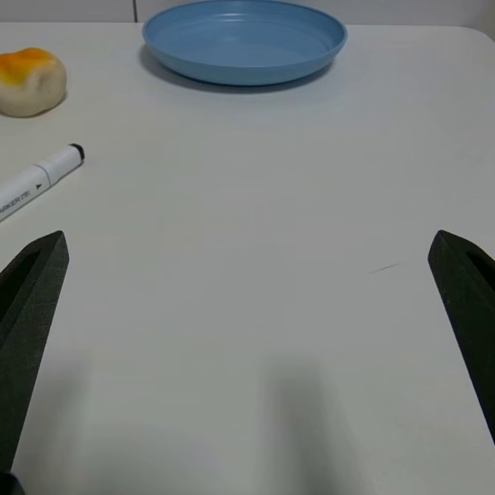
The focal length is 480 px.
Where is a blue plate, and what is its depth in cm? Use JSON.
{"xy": [239, 42], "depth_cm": 50.7}
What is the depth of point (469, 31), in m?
0.55
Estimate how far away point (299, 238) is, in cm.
28.2
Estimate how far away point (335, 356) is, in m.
0.22
